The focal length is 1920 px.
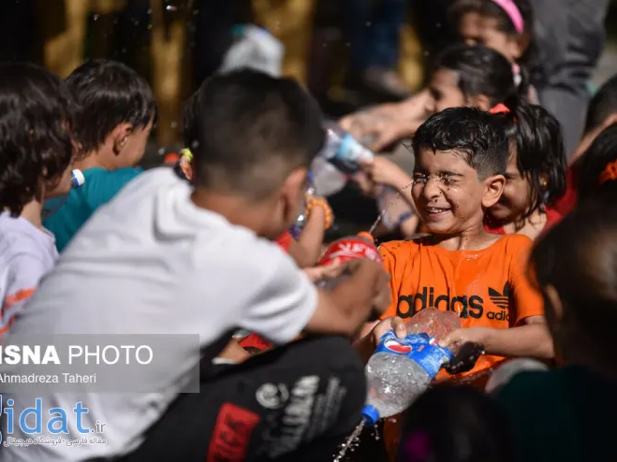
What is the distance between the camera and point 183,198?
4.57 m

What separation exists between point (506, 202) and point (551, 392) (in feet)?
11.8

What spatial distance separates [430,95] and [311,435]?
5313 mm

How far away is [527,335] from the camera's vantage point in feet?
19.7

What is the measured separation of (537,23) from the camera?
1195 centimetres

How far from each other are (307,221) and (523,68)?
2.55 m

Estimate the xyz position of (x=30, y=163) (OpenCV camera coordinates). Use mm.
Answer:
(-775, -189, 5362)

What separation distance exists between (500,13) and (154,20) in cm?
462

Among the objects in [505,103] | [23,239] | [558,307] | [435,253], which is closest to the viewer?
[558,307]

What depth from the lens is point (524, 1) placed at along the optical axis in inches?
428

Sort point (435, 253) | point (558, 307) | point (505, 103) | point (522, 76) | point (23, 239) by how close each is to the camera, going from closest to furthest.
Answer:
point (558, 307) < point (23, 239) < point (435, 253) < point (505, 103) < point (522, 76)

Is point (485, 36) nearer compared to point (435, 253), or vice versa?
point (435, 253)

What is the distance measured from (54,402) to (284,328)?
24.1 inches

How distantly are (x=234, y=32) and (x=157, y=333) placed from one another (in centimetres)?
1043

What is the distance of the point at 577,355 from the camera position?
13.8ft

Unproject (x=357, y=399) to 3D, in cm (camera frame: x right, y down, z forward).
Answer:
(12, 43, 494)

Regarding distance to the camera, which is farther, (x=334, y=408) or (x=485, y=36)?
(x=485, y=36)

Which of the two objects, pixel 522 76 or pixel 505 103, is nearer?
pixel 505 103

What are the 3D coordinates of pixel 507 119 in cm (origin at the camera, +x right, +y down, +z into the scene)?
(78, -44, 750)

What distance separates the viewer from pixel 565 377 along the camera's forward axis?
391 centimetres

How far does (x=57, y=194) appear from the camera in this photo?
573 cm

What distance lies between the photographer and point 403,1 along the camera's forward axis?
17.1m

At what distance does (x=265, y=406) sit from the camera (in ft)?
15.6
